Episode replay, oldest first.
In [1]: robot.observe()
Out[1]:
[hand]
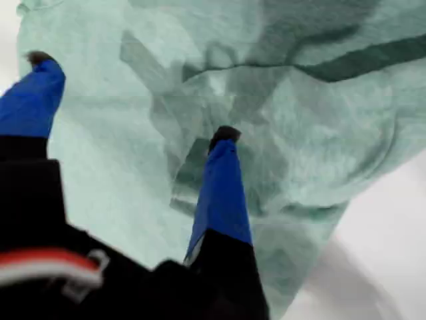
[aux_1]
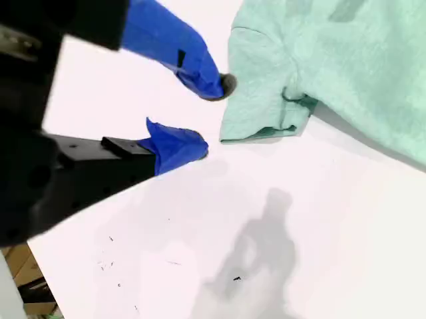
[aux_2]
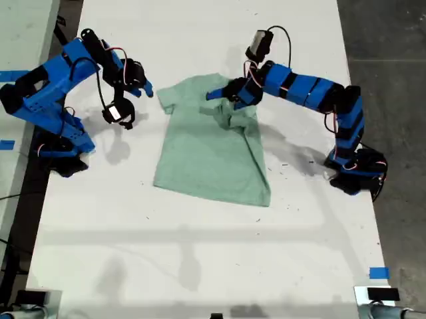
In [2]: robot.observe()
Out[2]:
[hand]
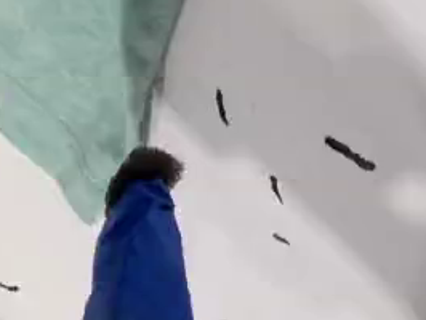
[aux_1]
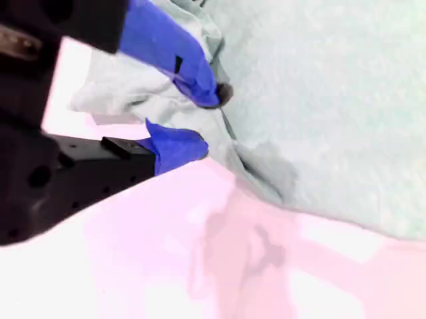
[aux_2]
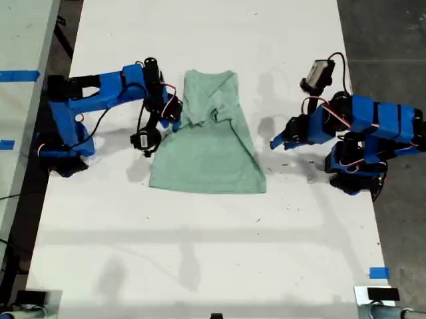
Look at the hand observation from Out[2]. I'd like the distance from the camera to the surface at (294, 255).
around 23.4 cm
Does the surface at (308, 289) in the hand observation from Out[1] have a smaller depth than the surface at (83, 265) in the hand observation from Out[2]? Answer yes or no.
yes
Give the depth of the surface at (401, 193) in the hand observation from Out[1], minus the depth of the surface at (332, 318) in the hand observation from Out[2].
-7.8 cm
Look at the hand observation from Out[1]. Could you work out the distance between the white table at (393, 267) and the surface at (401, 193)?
around 4.1 cm
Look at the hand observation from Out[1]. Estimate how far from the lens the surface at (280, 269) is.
around 20.0 cm
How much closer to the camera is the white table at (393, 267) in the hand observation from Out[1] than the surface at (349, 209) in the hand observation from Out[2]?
5.1 cm
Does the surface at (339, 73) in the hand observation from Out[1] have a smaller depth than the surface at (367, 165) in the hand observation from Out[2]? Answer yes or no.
yes
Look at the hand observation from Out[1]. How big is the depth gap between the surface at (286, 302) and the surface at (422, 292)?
around 3.9 cm
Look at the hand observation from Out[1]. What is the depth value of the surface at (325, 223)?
around 17.5 cm
